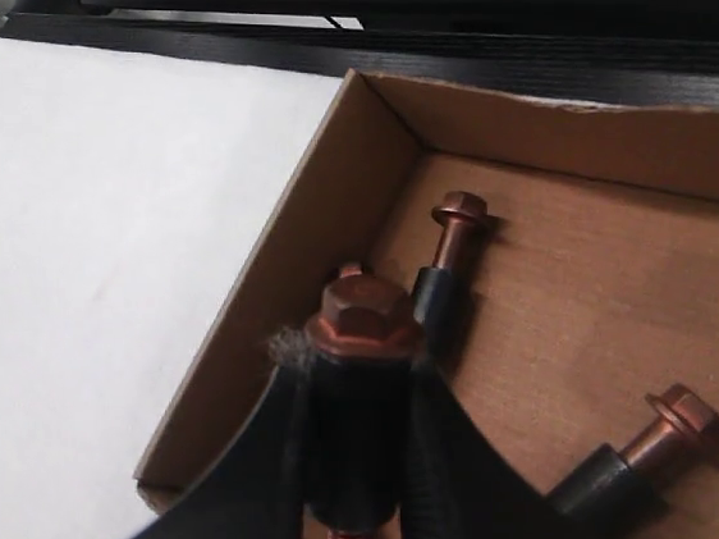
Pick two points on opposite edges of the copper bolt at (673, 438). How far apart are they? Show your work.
True size: about 2.5 cm
Edge pixels: (647, 478), (701, 398)
Apparent size = sqrt((701 - 647)^2 + (478 - 398)^2) = 97 px
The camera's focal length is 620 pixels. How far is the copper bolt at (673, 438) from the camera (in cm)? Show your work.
Distance = focal length * true size / apparent size = 620 * 2.5 / 97 = 16.0 cm
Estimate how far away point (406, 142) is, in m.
0.237
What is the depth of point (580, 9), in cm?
25.3
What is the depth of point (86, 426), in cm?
28.3
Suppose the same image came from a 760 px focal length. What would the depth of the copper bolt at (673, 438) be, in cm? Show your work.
Distance = focal length * true size / apparent size = 760 * 2.5 / 97 = 19.6 cm
